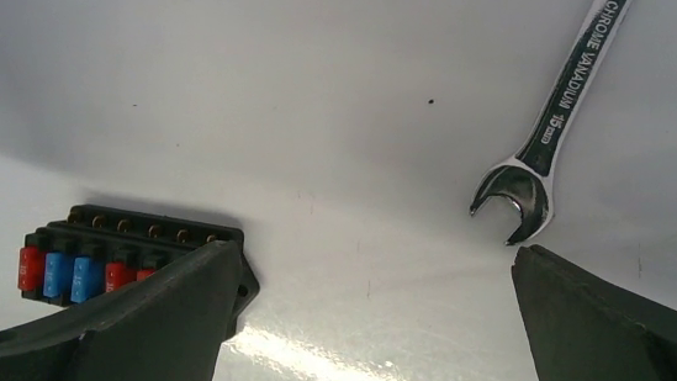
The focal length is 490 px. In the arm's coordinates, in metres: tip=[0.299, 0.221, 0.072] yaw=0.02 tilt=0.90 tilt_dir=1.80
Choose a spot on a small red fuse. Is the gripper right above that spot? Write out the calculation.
Small red fuse: at (32, 257)
Spot straight below the gripper: (409, 237)
Gap right in the picture ≈ -0.172 m
Gap up in the picture ≈ -0.010 m
Picture right, in the arm's axes = (cos(yaw), sin(yaw)) = (cos(0.02), sin(0.02)) = (1.000, 0.020)
Picture up, in the arm's axes = (-sin(yaw), cos(yaw)) = (-0.020, 1.000)
Move = gap right × picture right + gap up × picture up = -0.172 × (1.000, 0.020) + (-0.010) × (-0.020, 1.000) = (-0.172, -0.013) m
Goal = tip + move = (0.299, 0.221) + (-0.172, -0.013) = (0.127, 0.208) m
Length of the move = √((-0.172)² + (-0.013)²) = 0.172 m
Lined up (within 0.02 m)? 0.172 ≥ 0.02, so no
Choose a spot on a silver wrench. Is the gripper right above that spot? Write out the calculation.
Silver wrench: at (521, 179)
Spot straight below the gripper: (409, 237)
Gap right in the picture ≈ 0.046 m
Gap up in the picture ≈ 0.024 m
Picture right, in the arm's axes = (cos(yaw), sin(yaw)) = (cos(0.02), sin(0.02)) = (1.000, 0.020)
Picture up, in the arm's axes = (-sin(yaw), cos(yaw)) = (-0.020, 1.000)
Move = gap right × picture right + gap up × picture up = 0.046 × (1.000, 0.020) + 0.024 × (-0.020, 1.000) = (0.046, 0.025) m
Goal = tip + move = (0.299, 0.221) + (0.046, 0.025) = (0.345, 0.246) m
Length of the move = √(0.046² + 0.025²) = 0.052 m
Lined up (within 0.02 m)? 0.052 ≥ 0.02, so no
